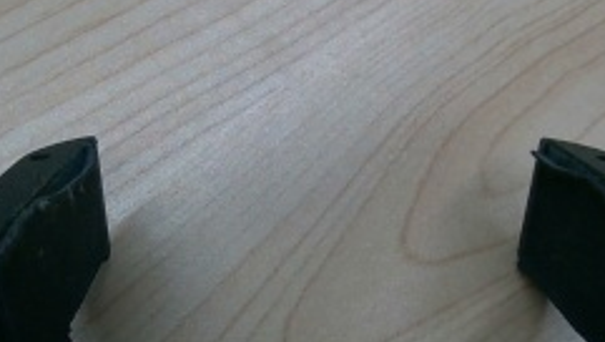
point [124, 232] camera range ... 100 mm
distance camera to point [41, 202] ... 69 mm
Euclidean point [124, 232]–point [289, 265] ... 32 mm
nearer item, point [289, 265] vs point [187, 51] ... Point [289, 265]
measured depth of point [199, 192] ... 105 mm
